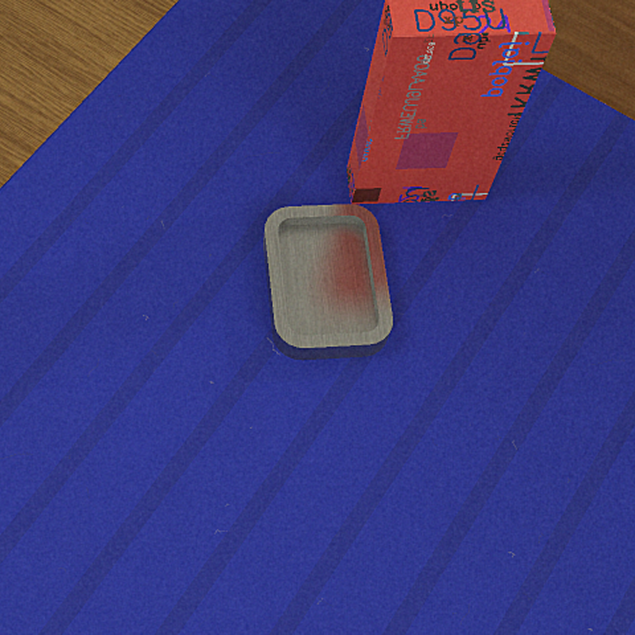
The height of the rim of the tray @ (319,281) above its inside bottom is 0.3 in.
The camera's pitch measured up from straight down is 27°.
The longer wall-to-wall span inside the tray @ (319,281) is 2.8 in.
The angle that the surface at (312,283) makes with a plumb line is 90°.
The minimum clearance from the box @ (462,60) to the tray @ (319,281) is 0.4 in.
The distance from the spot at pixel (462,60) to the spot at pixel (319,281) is 5.7 in.
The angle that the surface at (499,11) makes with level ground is 0°.
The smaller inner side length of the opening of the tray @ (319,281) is 1.9 in.
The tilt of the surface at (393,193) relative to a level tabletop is 90°.
